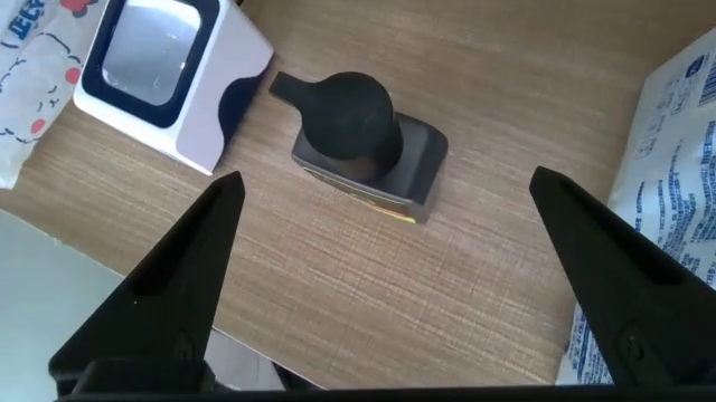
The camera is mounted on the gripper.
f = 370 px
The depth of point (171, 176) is twelve inches.
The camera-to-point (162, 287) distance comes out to three inches.
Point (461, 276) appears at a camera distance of ten inches.
